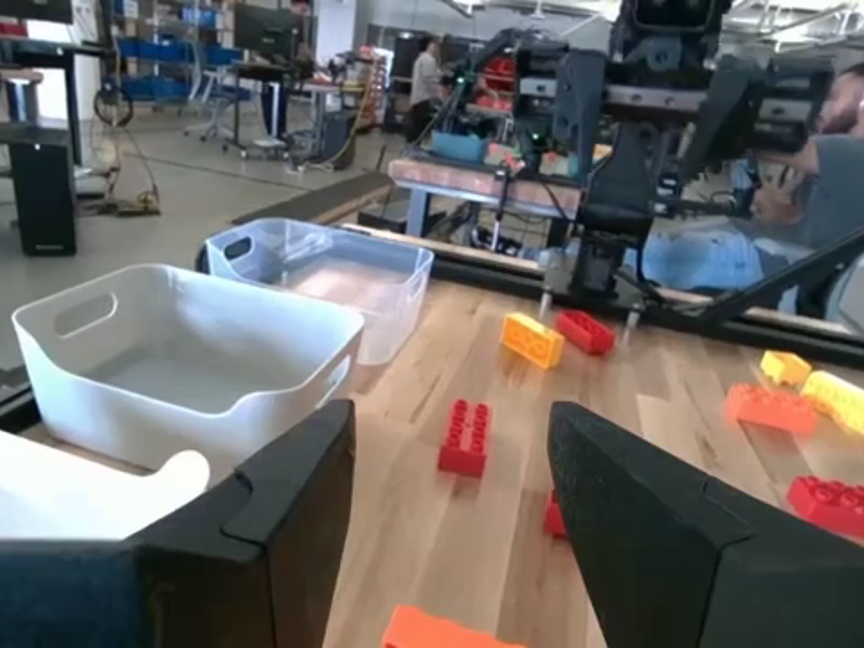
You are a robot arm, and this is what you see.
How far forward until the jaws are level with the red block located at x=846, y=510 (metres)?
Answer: 0.22
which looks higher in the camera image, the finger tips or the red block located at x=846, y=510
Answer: the finger tips
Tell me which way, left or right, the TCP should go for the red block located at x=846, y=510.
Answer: right
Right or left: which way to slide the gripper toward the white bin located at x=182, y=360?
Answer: left
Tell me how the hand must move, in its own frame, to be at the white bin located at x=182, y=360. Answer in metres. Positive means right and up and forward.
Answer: -0.20, -0.13, 0.34
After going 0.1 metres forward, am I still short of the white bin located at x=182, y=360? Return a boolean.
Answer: true
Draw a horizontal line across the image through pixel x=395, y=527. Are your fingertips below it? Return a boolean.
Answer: false
